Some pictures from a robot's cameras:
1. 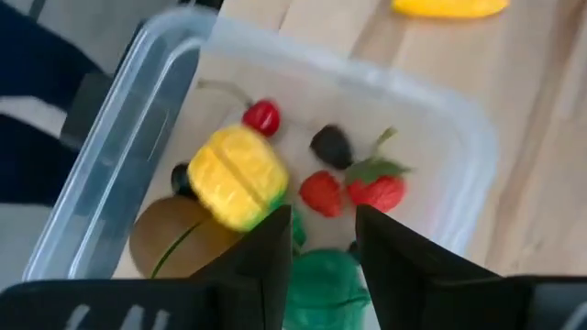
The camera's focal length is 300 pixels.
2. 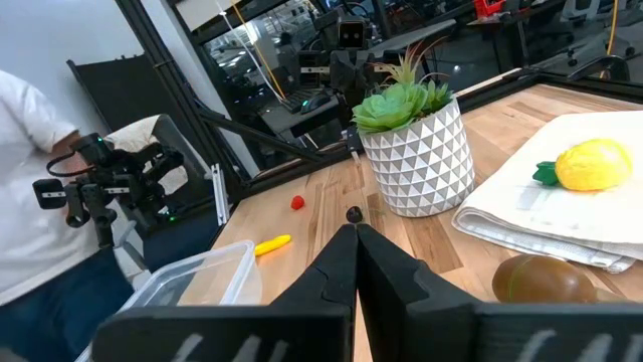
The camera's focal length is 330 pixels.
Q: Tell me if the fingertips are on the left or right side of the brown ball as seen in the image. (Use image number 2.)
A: left
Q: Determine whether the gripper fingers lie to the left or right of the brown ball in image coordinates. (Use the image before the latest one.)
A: right
